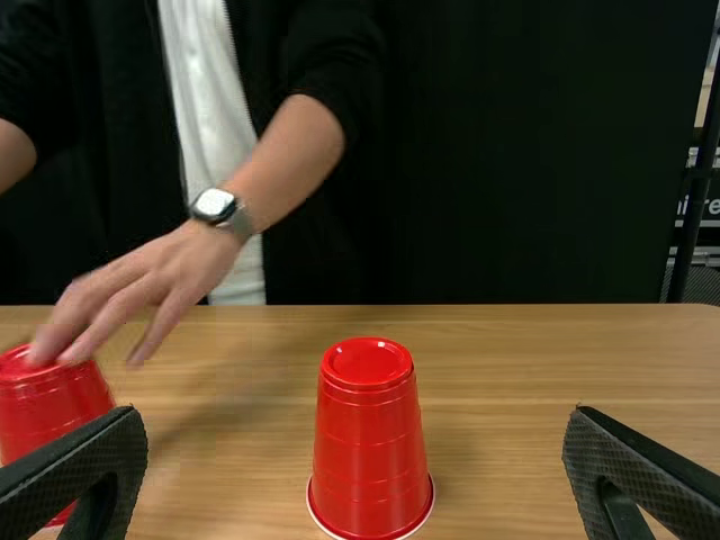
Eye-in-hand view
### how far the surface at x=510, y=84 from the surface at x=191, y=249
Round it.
63 cm

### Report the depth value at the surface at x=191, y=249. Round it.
39 cm

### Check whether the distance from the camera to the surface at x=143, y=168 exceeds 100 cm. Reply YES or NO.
NO

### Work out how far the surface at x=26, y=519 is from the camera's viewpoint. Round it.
6 cm

